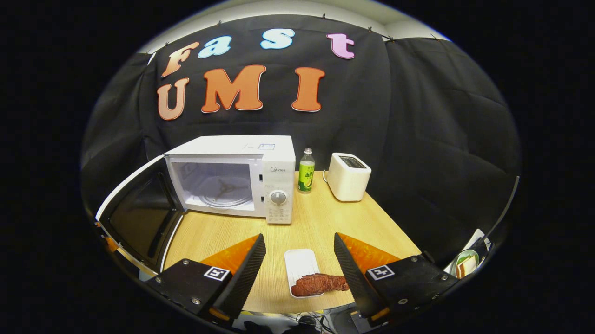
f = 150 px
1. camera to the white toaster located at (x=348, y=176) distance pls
roughly 0.545 meters
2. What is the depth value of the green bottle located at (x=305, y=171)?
roughly 0.616 meters
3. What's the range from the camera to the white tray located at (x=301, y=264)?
roughly 0.298 meters
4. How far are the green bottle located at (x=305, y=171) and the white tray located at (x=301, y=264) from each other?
roughly 0.410 meters
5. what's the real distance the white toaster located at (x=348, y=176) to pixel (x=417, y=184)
roughly 0.507 meters
